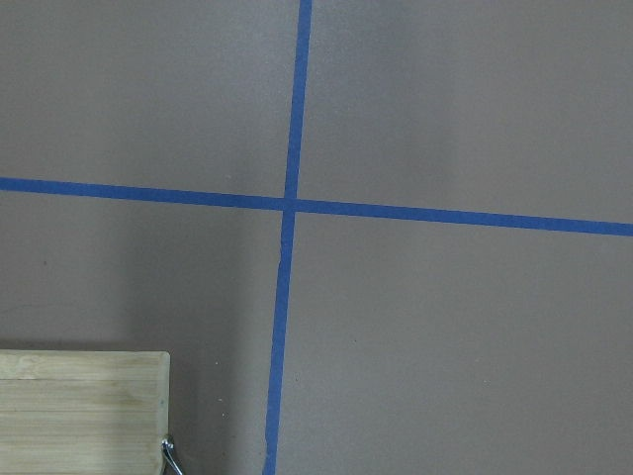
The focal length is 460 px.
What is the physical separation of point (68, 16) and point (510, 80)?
0.37 m

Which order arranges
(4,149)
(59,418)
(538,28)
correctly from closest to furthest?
(59,418) → (4,149) → (538,28)

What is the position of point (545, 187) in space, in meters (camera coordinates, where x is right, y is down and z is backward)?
(0.193, -0.041, -0.384)

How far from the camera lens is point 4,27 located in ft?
1.22

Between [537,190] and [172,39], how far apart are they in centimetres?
32.9

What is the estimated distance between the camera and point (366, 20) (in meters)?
0.39

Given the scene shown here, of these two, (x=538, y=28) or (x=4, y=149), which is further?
(x=538, y=28)

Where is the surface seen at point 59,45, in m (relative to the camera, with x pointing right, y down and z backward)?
(-0.210, -0.156, -0.371)

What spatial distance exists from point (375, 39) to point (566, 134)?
0.594ft

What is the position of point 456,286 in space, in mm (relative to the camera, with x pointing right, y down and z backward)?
(115, 42, -376)

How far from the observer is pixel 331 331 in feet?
1.21

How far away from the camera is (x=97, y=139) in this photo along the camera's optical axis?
36.8cm

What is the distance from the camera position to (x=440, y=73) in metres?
0.39

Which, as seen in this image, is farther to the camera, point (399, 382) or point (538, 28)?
point (538, 28)

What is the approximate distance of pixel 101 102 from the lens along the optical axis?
0.37 meters

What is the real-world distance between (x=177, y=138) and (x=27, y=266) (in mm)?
156

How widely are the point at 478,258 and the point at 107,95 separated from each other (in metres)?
0.33

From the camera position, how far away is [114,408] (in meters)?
0.34

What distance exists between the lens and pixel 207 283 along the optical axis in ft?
1.20

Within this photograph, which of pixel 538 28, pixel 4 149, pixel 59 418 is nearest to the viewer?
pixel 59 418

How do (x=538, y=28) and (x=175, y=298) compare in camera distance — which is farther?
(x=538, y=28)

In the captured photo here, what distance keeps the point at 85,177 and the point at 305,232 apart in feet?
0.60

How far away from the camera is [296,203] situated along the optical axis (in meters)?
0.37
